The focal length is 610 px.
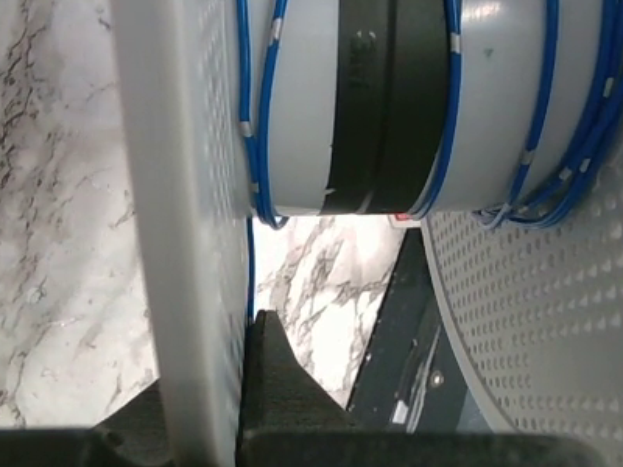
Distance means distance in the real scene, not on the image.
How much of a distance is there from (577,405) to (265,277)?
0.257 m

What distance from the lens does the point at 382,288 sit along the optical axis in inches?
16.91

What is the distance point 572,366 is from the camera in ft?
0.358

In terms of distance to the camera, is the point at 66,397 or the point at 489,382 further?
the point at 66,397

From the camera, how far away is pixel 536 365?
0.396ft

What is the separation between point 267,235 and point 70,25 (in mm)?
151

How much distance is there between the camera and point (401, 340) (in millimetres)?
442

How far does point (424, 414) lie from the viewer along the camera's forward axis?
453mm

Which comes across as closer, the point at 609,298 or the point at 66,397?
the point at 609,298

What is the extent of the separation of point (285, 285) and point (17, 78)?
184 millimetres

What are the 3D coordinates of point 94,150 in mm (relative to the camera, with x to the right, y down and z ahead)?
(-103, -39, 283)

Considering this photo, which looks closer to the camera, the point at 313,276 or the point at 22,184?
the point at 22,184

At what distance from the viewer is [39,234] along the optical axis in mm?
263

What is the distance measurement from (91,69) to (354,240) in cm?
20.1

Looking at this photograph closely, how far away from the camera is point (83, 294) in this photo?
0.276m

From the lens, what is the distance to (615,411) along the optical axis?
9.7 centimetres

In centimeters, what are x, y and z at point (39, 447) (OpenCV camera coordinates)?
(-1.5, 1.2, 3.2)
